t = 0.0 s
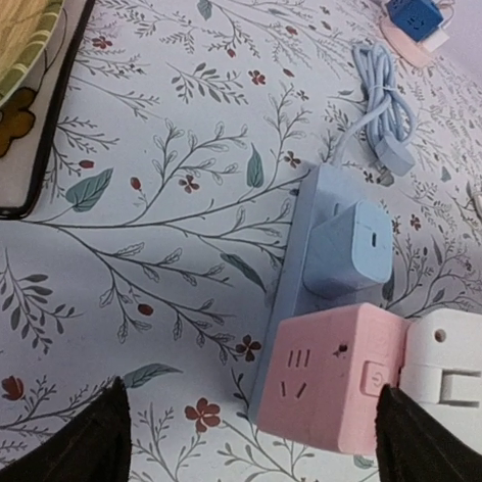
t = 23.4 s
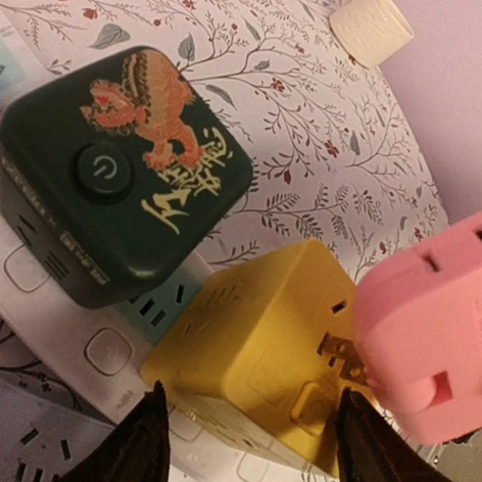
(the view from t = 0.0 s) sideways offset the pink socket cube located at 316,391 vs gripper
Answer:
Right by 25 mm.
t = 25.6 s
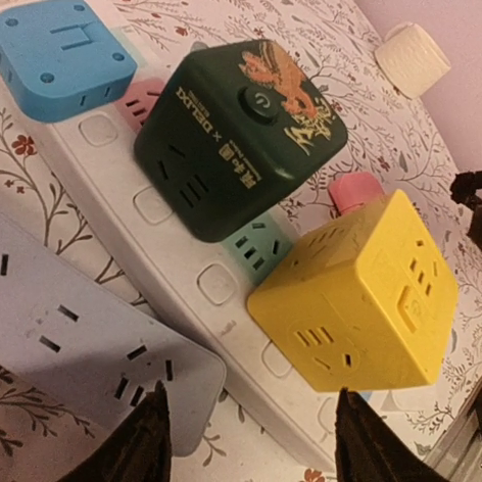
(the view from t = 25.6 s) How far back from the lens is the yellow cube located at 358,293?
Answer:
101 mm.
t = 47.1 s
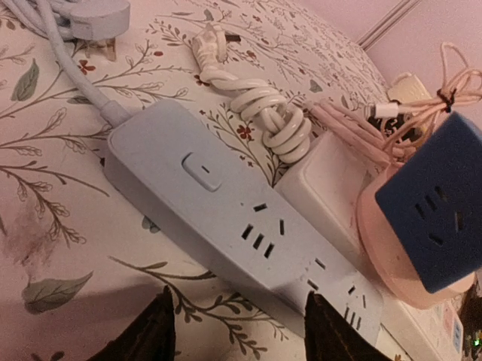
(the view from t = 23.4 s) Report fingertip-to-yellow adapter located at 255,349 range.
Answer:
24 mm.
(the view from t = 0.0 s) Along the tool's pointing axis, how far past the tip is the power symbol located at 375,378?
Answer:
20 mm.
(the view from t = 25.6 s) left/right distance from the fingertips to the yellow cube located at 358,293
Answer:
Right by 32 mm.
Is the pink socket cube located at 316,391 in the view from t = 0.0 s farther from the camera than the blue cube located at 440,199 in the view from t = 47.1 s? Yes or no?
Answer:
Yes.
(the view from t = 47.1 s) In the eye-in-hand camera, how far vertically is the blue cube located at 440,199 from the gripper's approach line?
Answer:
Up by 38 mm.
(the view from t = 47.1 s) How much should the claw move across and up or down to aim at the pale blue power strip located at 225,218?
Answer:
Left by 6 mm, then up by 29 mm.
